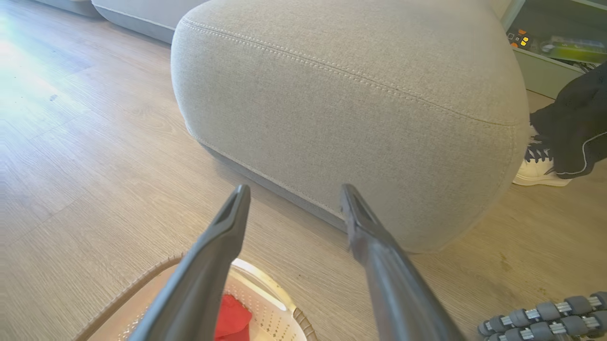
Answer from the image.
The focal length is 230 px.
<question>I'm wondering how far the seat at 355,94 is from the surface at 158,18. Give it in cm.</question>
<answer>approx. 102 cm</answer>
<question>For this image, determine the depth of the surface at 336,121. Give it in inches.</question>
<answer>approx. 11 in</answer>
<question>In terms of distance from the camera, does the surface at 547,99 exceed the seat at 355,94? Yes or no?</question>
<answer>yes</answer>
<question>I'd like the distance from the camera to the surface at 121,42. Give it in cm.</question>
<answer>approx. 100 cm</answer>
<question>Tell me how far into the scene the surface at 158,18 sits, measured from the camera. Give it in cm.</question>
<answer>approx. 90 cm</answer>
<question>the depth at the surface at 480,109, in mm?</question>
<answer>approx. 238 mm</answer>
